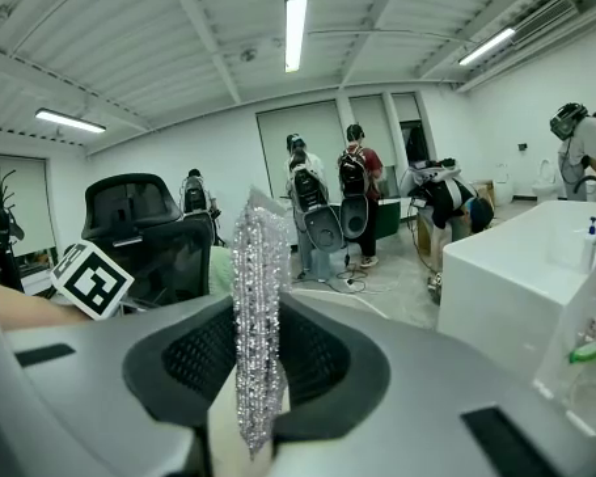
> The point at [240, 68] and the point at [360, 22]: which of them is farther from the lens? Use a full sentence.
Of the point at [240, 68] and the point at [360, 22], the one farther from the camera is the point at [240, 68].
> Range to the point at [263, 55]? Use a full sentence.
From the lens, the point at [263, 55] is about 1.89 metres away.
> Is the point at [163, 159] or is the point at [350, 57] the farther one from the camera? Use a full sentence.
Between the point at [163, 159] and the point at [350, 57], the one lying at greater depth is the point at [163, 159].
> Camera-to-point at [375, 92] range? Use a full sentence.
In camera coordinates, the point at [375, 92] has a depth of 3.11 metres.
> Between the point at [360, 22] and the point at [375, 92], what's the distance? Use a full sentence.
A string stretched from the point at [360, 22] to the point at [375, 92] would measure 1.74 metres.
> Tell me how far into the scene the point at [147, 151] sits, measured from the camera. Use a full sentence.
Relative to the camera, the point at [147, 151] sits at a depth of 2.86 metres.
> Roughly how far is the point at [350, 57] from the point at [240, 68] in the actual scene? Use a full sentence.
The straight-line distance between the point at [350, 57] and the point at [240, 68] is 1.68 metres.
